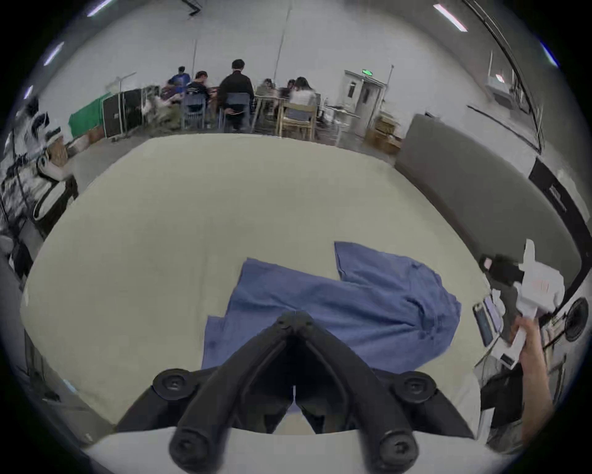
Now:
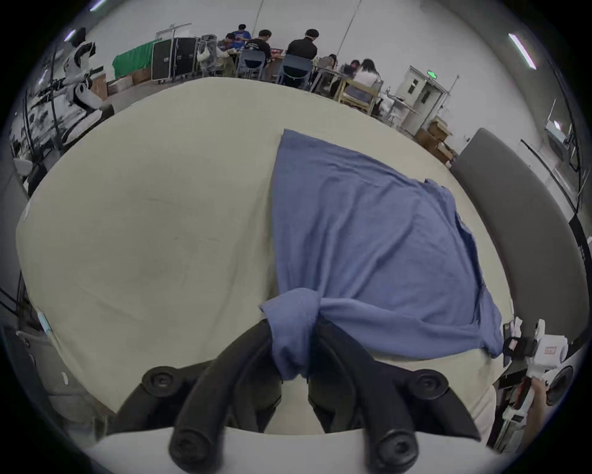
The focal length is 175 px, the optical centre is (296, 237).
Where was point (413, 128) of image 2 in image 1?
[360, 129]
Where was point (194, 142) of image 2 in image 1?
[142, 232]
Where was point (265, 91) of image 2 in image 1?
[199, 148]
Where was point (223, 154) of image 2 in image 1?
[163, 241]
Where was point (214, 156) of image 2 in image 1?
[157, 245]
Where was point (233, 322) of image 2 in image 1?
[188, 365]
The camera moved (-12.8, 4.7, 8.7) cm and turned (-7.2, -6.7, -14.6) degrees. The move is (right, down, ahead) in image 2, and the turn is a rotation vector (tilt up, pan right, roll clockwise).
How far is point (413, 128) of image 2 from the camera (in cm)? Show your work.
Same point in image 1: (360, 129)
Lens distortion: too large to triangulate
Estimated depth ≈ 445.1 cm
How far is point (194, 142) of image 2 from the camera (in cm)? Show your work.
Same point in image 1: (142, 232)
Lens distortion: too large to triangulate
Estimated depth ≈ 29.7 cm
